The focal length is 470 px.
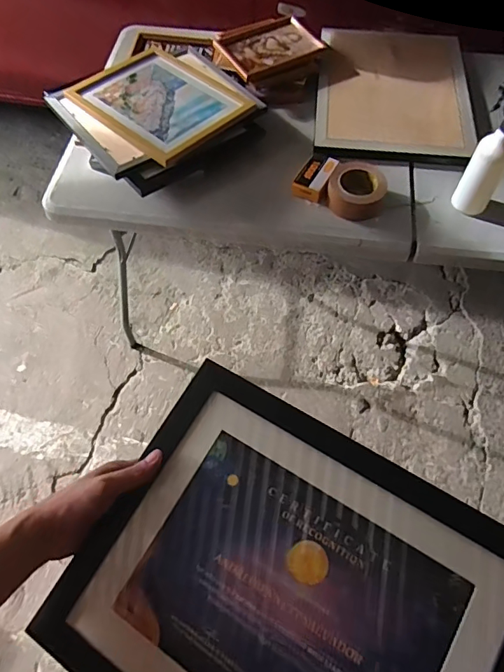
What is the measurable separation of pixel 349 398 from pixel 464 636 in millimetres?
1139

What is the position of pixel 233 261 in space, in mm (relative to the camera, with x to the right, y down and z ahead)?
(-72, -287, 1803)

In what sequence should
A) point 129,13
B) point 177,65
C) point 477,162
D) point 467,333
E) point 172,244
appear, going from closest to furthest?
point 477,162
point 177,65
point 467,333
point 172,244
point 129,13

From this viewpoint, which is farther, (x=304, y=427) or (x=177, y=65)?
(x=177, y=65)

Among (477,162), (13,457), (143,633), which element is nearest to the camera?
(143,633)

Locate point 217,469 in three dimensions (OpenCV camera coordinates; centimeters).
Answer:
(-3.5, 13.5, 47.3)

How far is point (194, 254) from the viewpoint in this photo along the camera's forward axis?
181.6 centimetres

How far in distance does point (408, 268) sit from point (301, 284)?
1.303 ft

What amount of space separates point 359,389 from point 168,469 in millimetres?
1159

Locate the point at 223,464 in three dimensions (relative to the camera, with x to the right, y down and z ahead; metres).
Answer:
(-0.029, 0.130, 0.477)

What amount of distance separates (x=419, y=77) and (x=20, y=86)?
1.750 metres

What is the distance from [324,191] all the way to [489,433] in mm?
987

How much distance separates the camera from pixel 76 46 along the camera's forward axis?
2167 millimetres

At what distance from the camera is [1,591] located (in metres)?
0.397

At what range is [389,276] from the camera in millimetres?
1759

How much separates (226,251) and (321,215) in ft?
2.872

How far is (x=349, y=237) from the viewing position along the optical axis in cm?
95.1

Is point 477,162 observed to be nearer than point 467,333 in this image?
Yes

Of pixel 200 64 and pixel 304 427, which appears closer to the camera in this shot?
pixel 304 427

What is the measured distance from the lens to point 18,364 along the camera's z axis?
1.580 m

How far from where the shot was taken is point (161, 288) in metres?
1.742

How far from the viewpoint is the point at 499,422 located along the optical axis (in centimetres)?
149.5

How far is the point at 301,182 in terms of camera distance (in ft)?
3.199
